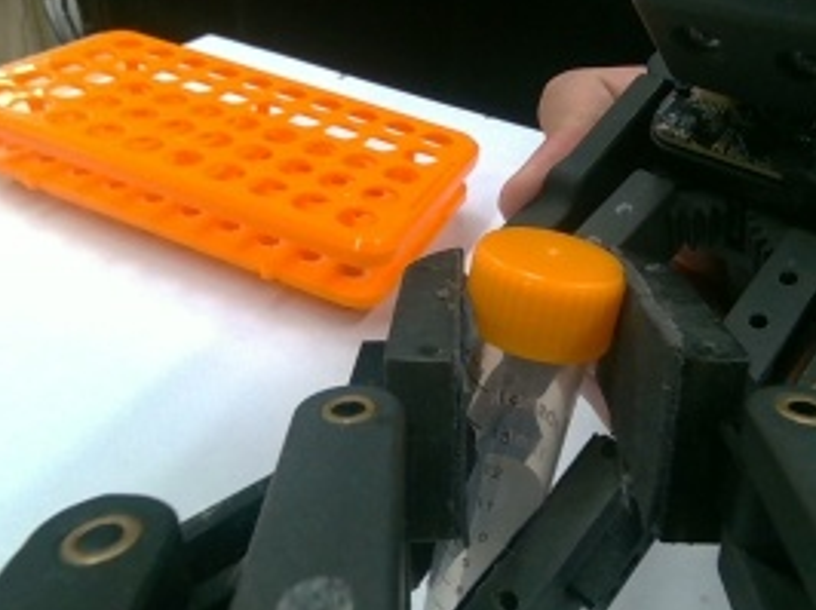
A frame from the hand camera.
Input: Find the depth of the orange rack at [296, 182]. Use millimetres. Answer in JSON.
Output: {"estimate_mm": 301}
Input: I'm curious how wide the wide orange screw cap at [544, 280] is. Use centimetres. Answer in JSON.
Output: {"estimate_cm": 2.1}
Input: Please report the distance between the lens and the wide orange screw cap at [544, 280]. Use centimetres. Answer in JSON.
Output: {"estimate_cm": 8.7}
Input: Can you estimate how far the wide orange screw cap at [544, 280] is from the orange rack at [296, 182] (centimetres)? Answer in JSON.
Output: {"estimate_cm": 23.6}
